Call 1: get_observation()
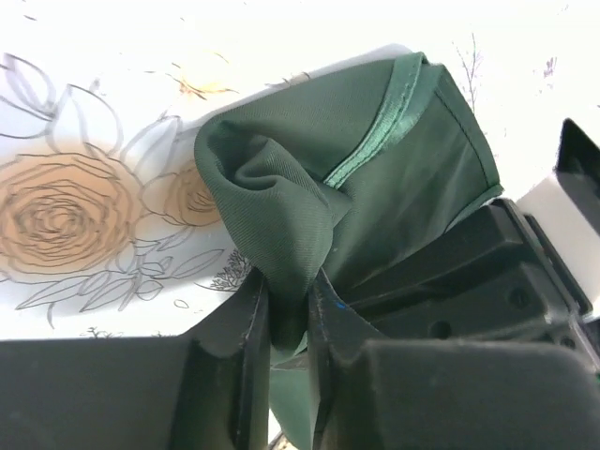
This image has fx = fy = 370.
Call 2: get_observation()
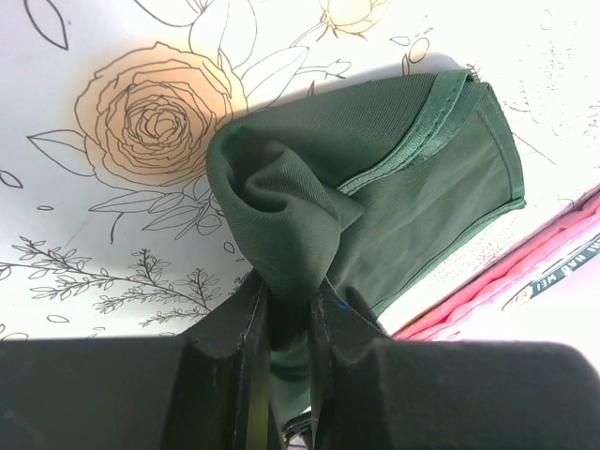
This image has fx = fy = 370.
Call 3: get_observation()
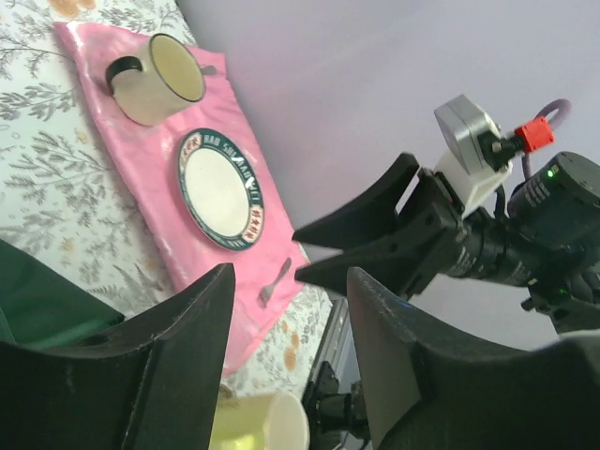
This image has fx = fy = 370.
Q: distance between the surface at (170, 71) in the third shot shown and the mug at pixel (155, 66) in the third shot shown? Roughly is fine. approx. 22 millimeters
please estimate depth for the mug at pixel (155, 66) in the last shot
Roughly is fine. approx. 416 millimeters
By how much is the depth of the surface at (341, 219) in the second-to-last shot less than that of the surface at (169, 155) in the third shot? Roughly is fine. 369 millimeters
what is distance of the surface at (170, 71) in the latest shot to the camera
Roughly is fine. approx. 436 millimeters
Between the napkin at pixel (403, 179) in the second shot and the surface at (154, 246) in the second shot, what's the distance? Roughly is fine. approx. 100 millimeters
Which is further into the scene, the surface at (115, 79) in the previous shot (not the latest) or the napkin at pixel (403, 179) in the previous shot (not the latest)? the napkin at pixel (403, 179) in the previous shot (not the latest)
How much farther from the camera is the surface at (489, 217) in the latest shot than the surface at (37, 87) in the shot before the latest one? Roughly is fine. 224 millimeters
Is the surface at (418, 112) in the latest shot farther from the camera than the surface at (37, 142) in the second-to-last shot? yes
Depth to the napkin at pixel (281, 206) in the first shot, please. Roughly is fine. approx. 105 millimeters
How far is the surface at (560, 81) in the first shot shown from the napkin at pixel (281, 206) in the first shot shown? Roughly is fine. approx. 221 millimeters
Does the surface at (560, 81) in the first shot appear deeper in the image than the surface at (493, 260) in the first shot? yes
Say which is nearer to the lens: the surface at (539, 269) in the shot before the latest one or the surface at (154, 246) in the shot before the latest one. the surface at (154, 246) in the shot before the latest one
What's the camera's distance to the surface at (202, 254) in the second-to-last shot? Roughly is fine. approx. 135 millimeters
